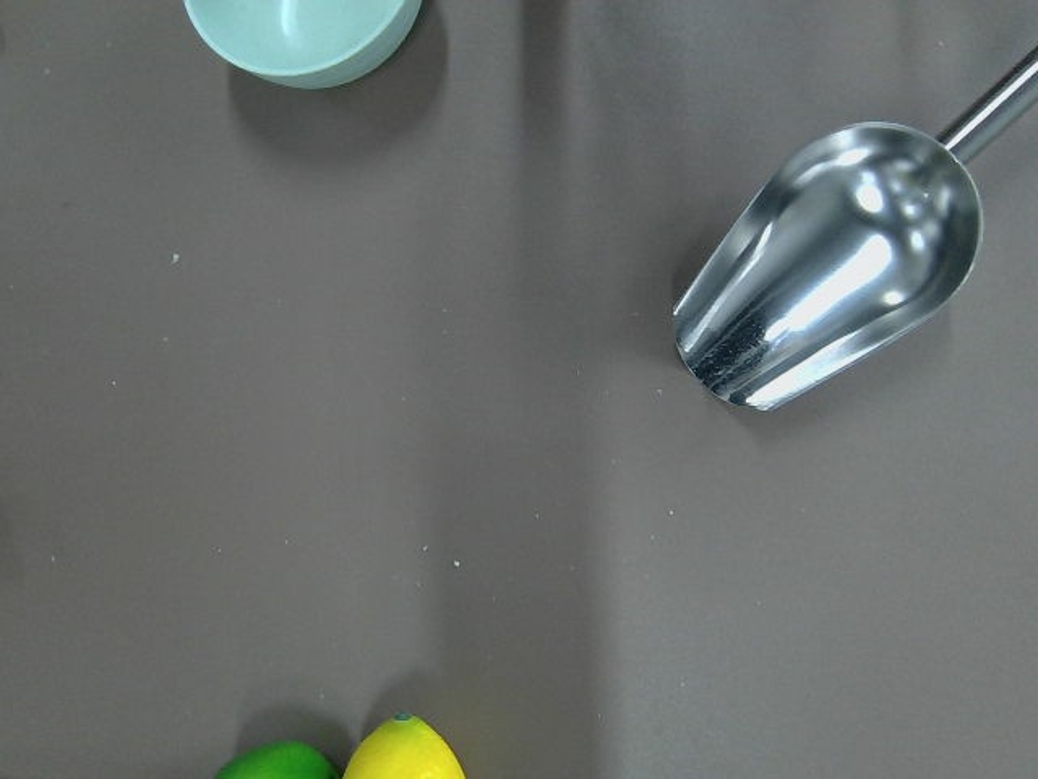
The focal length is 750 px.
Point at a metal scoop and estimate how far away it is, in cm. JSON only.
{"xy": [860, 239], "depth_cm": 35.7}
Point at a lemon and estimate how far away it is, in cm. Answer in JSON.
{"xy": [401, 747], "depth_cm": 36.6}
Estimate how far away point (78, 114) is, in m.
0.468
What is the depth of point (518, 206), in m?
0.414
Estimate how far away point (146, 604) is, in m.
0.439
